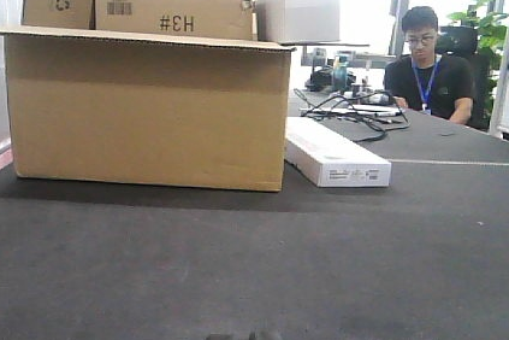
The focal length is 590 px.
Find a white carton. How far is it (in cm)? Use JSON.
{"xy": [326, 157], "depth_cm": 111.4}
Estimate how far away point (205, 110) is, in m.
0.971
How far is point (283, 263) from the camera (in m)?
0.709
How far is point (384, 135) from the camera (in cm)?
169.3
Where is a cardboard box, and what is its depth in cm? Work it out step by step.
Location: (112, 106)
Edges: (8, 100), (286, 116)
Apparent size = √((286 − 8)² + (116 − 100)²) = 278 px
Actual size ≈ 44.9 cm
Depth = focal length × actual size ÷ apparent size = 590 × 44.9 ÷ 278 = 95.3 cm
